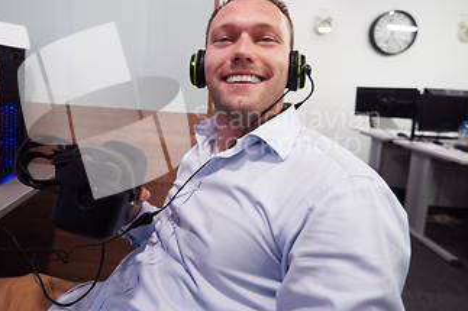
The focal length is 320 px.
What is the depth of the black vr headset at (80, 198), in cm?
62.1
